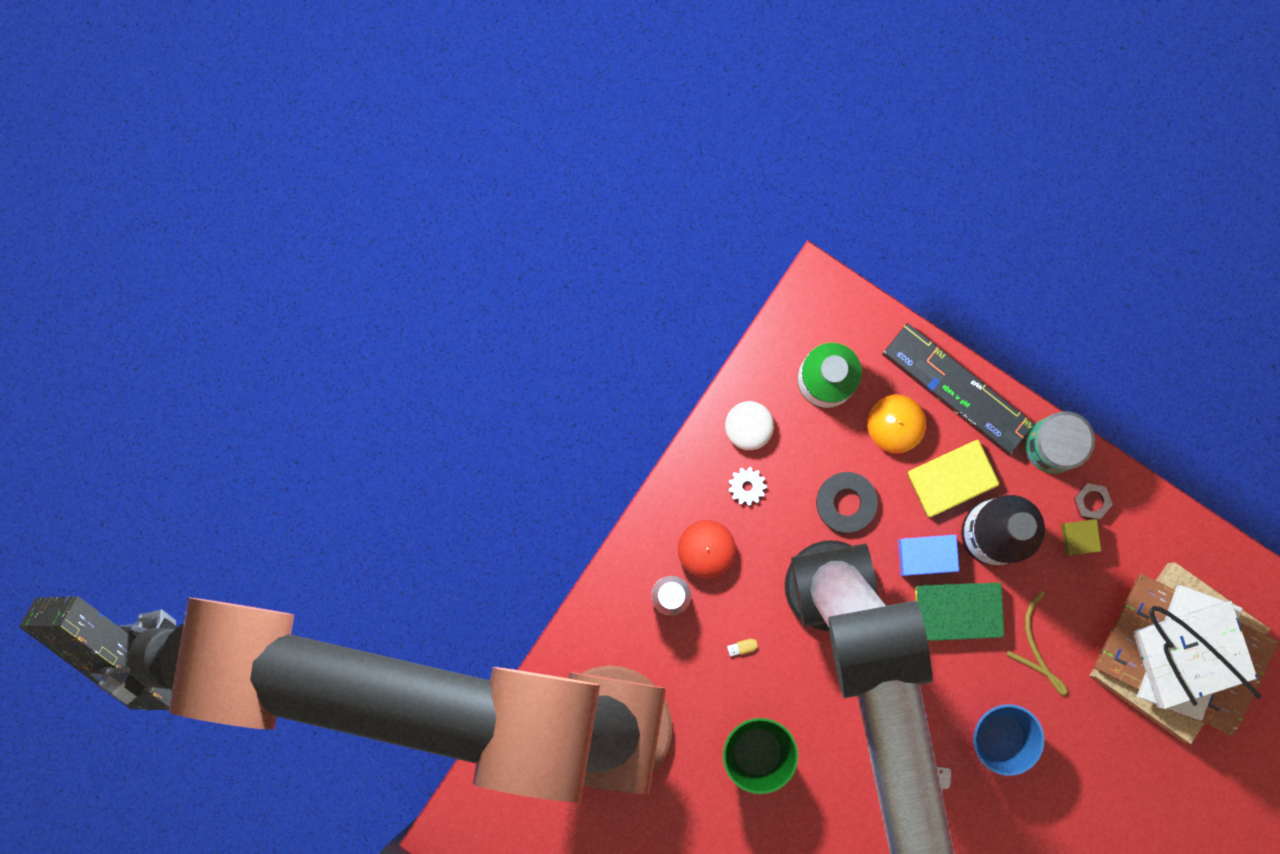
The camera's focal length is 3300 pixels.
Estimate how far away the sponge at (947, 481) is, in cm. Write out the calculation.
Physical size ≈ 9.2 cm
Opposite edges: (917, 495), (988, 462)
Apparent size = sqrt((988 - 917)^2 + (495 - 462)^2) = 78 px
Depth = focal length * physical size / apparent size = 3300 * 9.2 / 78 = 389.2 cm
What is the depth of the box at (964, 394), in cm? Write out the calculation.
Physical size ≈ 18.9 cm
Opposite edges: (894, 338), (1021, 440)
Apparent size = sqrt((1021 - 894)^2 + (440 - 338)^2) = 163 px
Depth = focal length * physical size / apparent size = 3300 * 18.9 / 163 = 382.6 cm
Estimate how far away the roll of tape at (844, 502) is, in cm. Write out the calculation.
Physical size ≈ 7.1 cm
Opposite edges: (816, 502), (877, 502)
Apparent size = 877 - 816 = 61 px
Depth = focal length * physical size / apparent size = 3300 * 7.1 / 61 = 384.1 cm
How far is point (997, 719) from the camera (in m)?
3.856
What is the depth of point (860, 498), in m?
3.856
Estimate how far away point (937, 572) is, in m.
3.825
